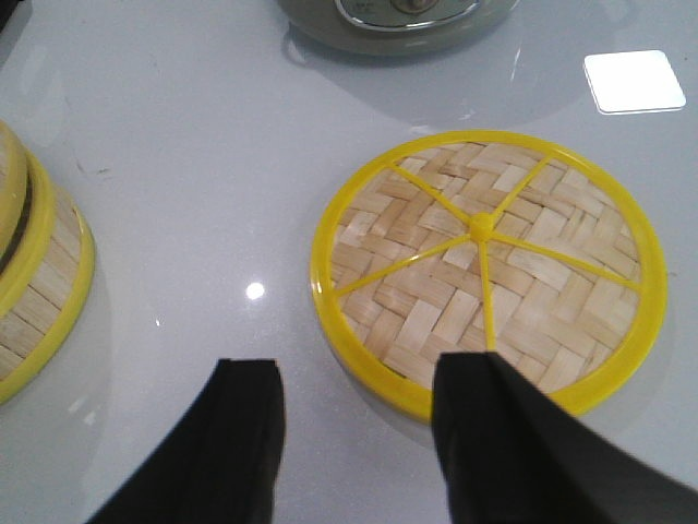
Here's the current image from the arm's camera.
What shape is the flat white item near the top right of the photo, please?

It is roughly square, with four straight sides.

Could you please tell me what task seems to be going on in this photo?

The gripper seems to be reaching toward a woven, yellow-rimmed lid, perhaps to pick it up.

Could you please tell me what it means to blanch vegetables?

Boiling them briefly, then cooling them quickly

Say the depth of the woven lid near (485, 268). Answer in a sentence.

The woven lid near (485, 268) appears at a camera distance of 31.9 cm.

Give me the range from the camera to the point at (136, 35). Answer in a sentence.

The point at (136, 35) is at a depth of 55.0 cm.

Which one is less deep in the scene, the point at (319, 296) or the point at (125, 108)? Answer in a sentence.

Between the point at (319, 296) and the point at (125, 108), the one closer to the camera is the point at (319, 296).

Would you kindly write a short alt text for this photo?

A dark two-fingered gripper hovers over a shiny grey surface holding yellow-trimmed woven kitchenware.

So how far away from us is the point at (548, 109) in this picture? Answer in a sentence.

The camera sees the point at (548, 109) at a depth of 43.8 cm.

